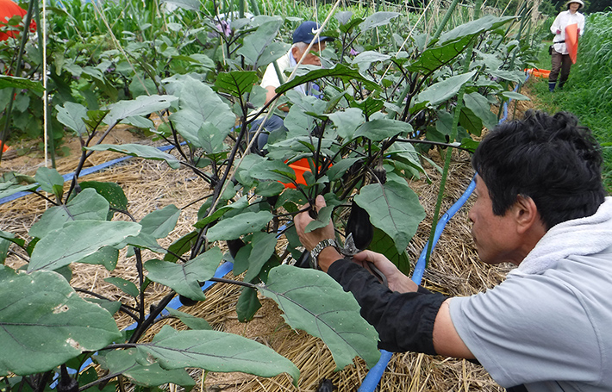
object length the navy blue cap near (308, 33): 0.25m.
